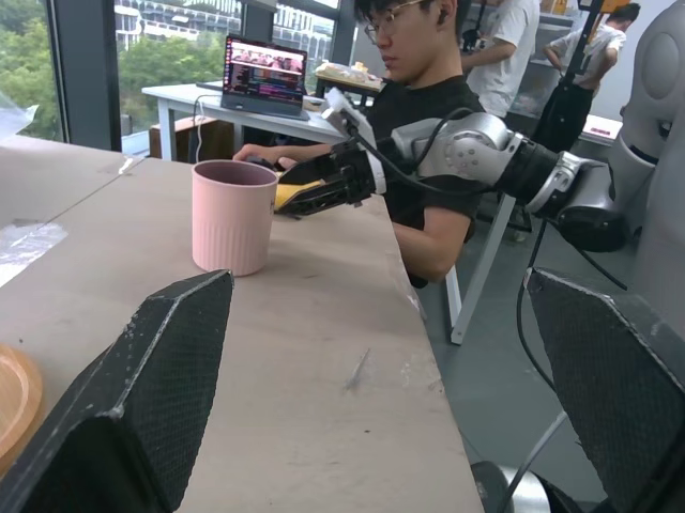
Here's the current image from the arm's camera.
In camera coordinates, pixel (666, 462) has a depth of six centimetres.
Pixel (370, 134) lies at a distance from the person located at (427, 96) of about forty-nine centimetres.
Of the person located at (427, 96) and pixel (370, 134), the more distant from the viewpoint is the person located at (427, 96).
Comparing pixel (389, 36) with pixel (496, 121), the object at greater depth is pixel (389, 36).
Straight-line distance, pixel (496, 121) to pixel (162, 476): forty-three centimetres.
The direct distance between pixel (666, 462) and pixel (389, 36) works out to eighty-eight centimetres.
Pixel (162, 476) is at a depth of six centimetres.
